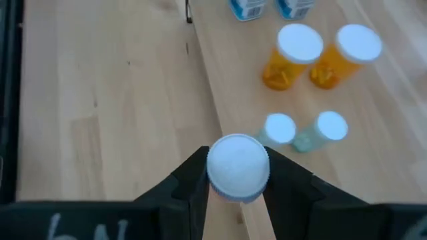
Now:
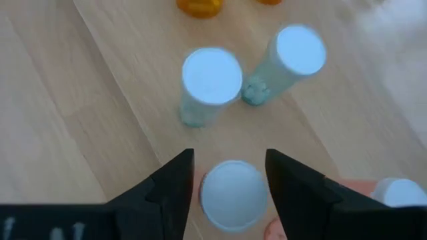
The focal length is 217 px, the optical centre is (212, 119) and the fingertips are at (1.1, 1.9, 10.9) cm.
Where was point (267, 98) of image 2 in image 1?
[308, 148]
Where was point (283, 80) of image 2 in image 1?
[319, 139]
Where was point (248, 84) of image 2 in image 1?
[298, 137]
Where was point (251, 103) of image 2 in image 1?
[297, 149]
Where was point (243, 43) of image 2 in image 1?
[300, 110]
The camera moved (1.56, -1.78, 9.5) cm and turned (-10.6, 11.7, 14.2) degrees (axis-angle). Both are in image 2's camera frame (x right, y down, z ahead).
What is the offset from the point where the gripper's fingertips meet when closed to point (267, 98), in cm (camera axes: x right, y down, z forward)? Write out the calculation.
In image 1: (308, 148)
Lens distortion: small
Corrected for the turn = (308, 148) rotated by (10.6, -11.7, -14.2) degrees = (258, 90)
Parallax in x = 258 - 267 = -9 px, too small to triangulate
Estimated depth ≈ 14.6 cm
Right of the camera = (x - centre x) × depth / focal length = (267 - 212) × 14.6 / 217 = 3.7 cm
Down from the camera = (y - centre y) × depth / focal length = (98 - 119) × 14.6 / 217 = -1.4 cm
From the fingertips = (right, down, depth) - fingertips = (3.7, -1.4, 14.6) - (1.1, 1.9, 10.9) = (2.6, -3.3, 3.7) cm
Between the fingers? no
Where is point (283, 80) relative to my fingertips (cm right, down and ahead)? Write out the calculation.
In image 1: (319, 139)
Lens distortion: small, but there's too little parallax to triangulate reliably
Estimated depth ≈ 11.1 cm
Right of the camera = (x - centre x) × depth / focal length = (283 - 212) × 11.1 / 217 = 3.6 cm
Down from the camera = (y - centre y) × depth / focal length = (80 - 119) × 11.1 / 217 = -2.0 cm
From the fingertips = (right, down, depth) - fingertips = (3.6, -2.0, 11.1) - (1.1, 1.9, 10.9) = (2.5, -3.9, 0.2) cm
Between the fingers? no
